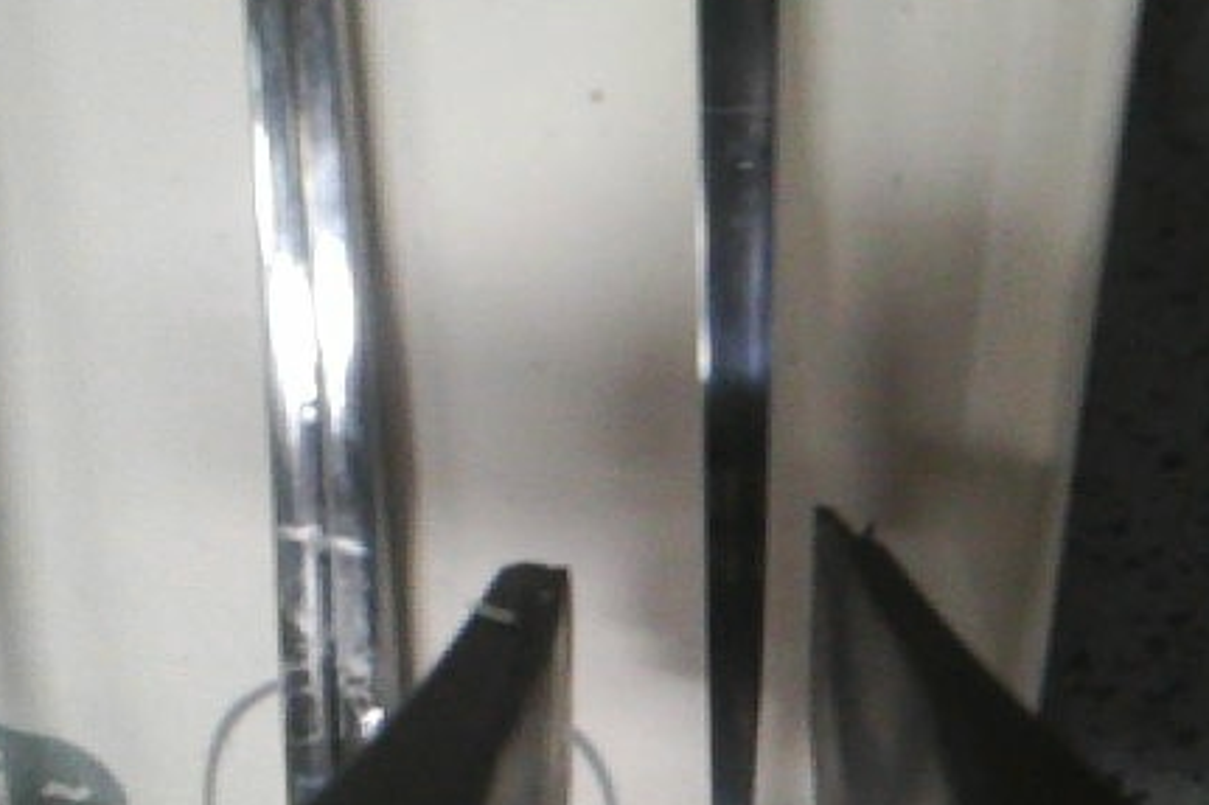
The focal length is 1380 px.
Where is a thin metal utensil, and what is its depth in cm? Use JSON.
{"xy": [340, 618], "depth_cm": 14.8}
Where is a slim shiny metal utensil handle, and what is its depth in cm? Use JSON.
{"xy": [727, 248], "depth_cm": 13.1}
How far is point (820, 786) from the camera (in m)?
0.115
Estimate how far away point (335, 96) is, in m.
0.135
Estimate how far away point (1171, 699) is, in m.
0.136
